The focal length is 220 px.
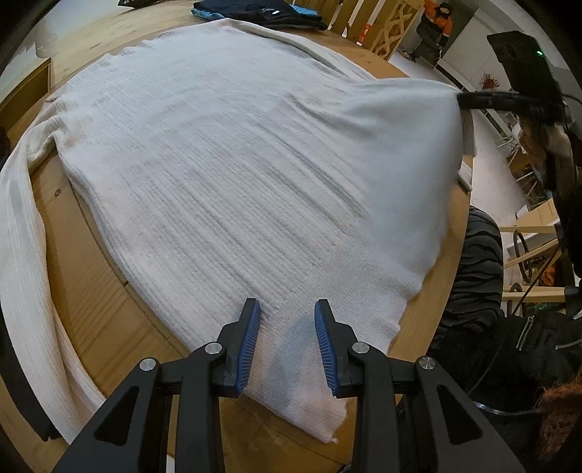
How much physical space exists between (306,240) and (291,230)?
0.011 meters

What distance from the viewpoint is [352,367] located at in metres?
0.070

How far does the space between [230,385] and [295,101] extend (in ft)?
0.702

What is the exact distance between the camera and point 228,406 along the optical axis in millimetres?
97

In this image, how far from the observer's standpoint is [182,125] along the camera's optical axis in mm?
141

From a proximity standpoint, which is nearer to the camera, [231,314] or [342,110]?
[231,314]

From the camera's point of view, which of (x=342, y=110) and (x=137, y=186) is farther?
(x=342, y=110)

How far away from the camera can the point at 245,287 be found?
0.120 meters

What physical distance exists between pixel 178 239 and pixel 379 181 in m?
0.151

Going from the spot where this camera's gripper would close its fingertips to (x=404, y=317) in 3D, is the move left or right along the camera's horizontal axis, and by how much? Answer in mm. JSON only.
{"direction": "right", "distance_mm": 83}

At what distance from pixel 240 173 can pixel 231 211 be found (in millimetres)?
29

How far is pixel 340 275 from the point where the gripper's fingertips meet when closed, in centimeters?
3.6

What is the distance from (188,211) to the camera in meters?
0.124

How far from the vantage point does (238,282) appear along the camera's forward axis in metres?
0.120

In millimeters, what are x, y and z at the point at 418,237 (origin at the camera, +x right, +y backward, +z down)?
(101, -155, -8)

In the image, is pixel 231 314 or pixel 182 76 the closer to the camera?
pixel 231 314

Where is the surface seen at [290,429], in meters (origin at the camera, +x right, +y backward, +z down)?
(0.001, -0.099, 0.107)

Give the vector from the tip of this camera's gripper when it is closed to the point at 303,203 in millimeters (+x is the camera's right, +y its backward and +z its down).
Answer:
(9, -15, -64)

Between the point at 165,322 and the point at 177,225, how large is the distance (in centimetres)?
5.6

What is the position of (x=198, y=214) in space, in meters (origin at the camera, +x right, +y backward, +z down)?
(-0.055, -0.125, -0.020)

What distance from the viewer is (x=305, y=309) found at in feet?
0.412

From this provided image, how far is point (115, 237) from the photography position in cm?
10.4

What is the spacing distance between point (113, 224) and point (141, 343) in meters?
0.073

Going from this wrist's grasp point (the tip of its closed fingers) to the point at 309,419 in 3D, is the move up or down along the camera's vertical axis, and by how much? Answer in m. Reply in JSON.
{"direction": "down", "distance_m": 0.066}

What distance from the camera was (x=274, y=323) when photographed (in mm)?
119
